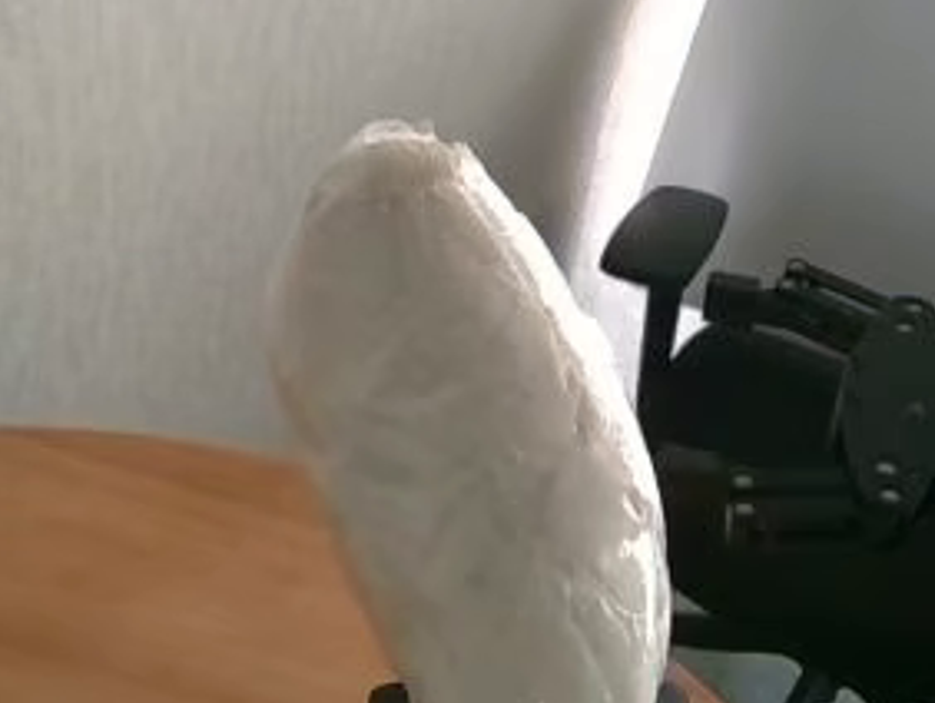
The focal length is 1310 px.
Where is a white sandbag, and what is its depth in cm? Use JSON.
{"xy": [445, 379], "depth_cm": 14.8}
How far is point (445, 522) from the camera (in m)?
0.147
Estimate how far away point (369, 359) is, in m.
0.152
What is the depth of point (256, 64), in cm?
80.2
